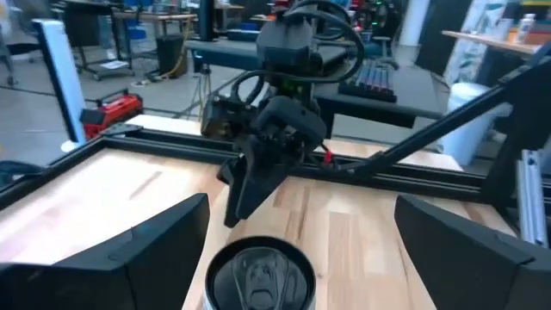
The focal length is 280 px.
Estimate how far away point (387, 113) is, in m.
0.735
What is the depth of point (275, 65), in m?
0.308
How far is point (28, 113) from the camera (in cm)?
262.5
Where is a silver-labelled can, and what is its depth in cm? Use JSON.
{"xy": [261, 275], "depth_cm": 14.0}
